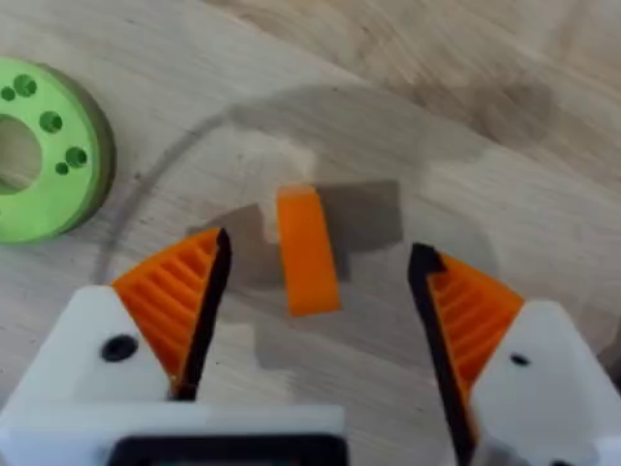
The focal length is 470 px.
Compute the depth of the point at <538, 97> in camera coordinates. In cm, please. 24.9 cm
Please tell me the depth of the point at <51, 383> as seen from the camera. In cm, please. 12.8 cm
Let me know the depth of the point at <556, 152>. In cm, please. 25.6 cm
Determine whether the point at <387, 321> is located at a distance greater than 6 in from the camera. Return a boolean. true
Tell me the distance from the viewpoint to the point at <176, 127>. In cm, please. 24.2 cm
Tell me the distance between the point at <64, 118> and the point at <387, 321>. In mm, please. 195 mm
